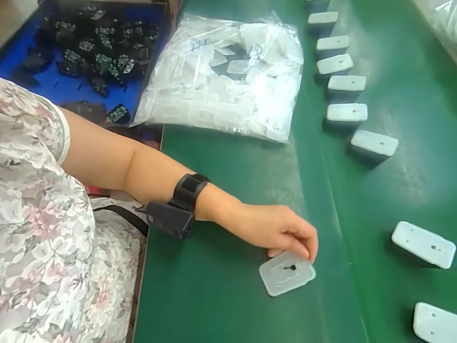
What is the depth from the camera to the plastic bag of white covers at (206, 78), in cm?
47.3
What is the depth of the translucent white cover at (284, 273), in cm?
30.8
